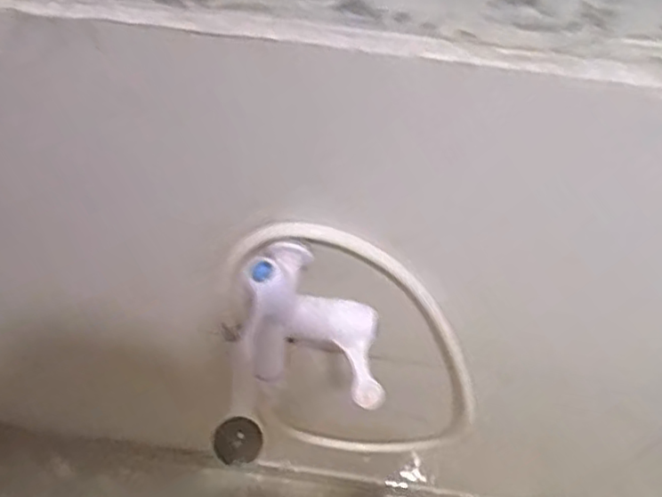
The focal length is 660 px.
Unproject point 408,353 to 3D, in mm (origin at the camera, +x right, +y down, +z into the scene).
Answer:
(99, 132, 828)

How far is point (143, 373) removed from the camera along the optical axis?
3.137 feet

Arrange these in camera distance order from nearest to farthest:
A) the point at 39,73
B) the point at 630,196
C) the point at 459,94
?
the point at 39,73 → the point at 459,94 → the point at 630,196

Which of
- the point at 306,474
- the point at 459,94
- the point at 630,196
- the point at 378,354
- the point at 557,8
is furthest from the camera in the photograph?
the point at 306,474

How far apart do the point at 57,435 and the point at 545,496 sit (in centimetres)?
95.2

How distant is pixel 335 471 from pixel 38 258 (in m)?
0.717

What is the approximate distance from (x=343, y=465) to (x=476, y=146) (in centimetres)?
80.8

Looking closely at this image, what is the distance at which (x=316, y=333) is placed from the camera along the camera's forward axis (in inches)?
21.11

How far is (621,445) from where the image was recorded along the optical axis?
1041 millimetres

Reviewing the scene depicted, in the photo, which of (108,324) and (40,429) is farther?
(40,429)

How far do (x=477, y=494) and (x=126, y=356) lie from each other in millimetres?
688

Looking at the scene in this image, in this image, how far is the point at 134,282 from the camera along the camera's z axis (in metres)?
0.784

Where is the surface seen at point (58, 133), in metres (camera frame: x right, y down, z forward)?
(-0.229, -0.097, 0.560)

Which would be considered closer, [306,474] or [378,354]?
[378,354]

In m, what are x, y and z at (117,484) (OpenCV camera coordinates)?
(-0.422, 0.466, 1.318)

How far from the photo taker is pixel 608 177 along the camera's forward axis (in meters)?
0.665

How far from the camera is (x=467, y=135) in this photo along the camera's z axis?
24.68 inches

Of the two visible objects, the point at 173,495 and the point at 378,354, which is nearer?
the point at 378,354

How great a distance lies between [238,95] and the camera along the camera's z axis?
0.520 metres

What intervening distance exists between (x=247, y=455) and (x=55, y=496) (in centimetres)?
69.5

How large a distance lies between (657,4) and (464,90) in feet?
0.756

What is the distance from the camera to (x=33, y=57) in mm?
466

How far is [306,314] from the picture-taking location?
1.744 ft
